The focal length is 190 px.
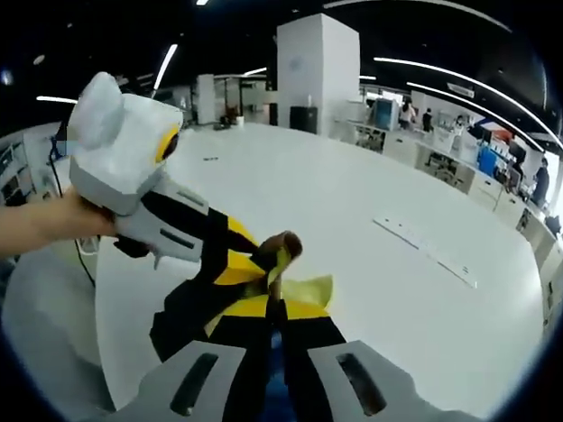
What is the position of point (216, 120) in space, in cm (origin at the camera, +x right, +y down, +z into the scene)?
(-272.3, -388.5, 718.9)

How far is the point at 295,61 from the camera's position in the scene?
7.831 feet

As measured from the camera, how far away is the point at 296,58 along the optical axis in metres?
2.338

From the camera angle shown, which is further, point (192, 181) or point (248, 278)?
point (192, 181)

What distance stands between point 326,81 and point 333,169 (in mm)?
2421

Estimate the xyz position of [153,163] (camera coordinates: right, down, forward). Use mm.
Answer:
(-78, -30, 96)

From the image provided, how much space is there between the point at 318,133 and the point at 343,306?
2.839 m

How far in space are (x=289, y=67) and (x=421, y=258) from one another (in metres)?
3.340

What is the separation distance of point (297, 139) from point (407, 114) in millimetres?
3901

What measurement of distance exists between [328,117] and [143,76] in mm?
5857

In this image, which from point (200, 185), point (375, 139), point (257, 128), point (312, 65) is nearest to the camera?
point (200, 185)

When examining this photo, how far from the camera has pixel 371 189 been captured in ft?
1.717

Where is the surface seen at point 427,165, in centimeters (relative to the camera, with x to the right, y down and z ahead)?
(335.2, -105.7, 336.8)

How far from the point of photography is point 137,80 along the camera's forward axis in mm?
3694

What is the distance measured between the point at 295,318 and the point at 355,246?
0.913ft

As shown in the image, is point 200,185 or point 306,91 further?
point 306,91

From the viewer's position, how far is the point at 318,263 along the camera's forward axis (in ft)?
0.972

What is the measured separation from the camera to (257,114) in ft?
22.891

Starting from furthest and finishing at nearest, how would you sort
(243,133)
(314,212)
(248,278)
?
(243,133) > (314,212) > (248,278)

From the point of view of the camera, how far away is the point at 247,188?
514 mm

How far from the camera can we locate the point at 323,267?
29.0cm

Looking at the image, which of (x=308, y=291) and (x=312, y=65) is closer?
(x=308, y=291)

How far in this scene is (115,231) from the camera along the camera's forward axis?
0.093 m
